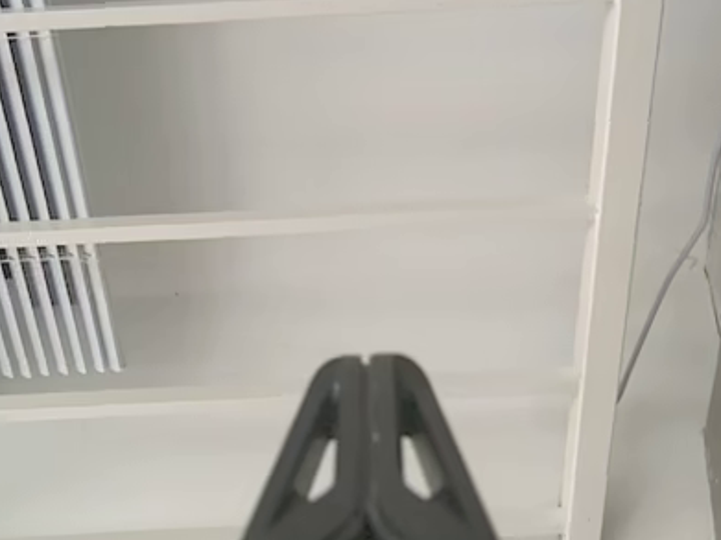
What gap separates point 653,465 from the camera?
1075 mm

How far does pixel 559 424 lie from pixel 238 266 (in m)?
0.430

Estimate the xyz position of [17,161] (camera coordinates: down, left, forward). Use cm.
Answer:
(-10.1, 31.7, 83.5)

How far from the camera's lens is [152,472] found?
41.71 inches

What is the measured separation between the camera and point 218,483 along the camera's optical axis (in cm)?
105.7

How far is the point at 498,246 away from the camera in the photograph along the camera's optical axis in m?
1.097

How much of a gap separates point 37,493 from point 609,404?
25.97 inches

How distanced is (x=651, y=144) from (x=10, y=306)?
28.38 inches

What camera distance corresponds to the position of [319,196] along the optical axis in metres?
1.067

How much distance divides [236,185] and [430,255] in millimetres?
245

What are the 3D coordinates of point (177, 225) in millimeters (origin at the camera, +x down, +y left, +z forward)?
(-41, 166, 829)

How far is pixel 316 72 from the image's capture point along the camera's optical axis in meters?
1.005

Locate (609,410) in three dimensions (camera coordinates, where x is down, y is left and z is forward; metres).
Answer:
(0.145, -0.258, 0.934)

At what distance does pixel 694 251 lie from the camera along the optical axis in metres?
1.114

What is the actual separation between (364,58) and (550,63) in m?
0.205

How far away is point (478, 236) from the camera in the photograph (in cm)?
109.2

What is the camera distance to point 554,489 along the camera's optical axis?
3.443 feet

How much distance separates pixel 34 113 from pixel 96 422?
1.375 feet
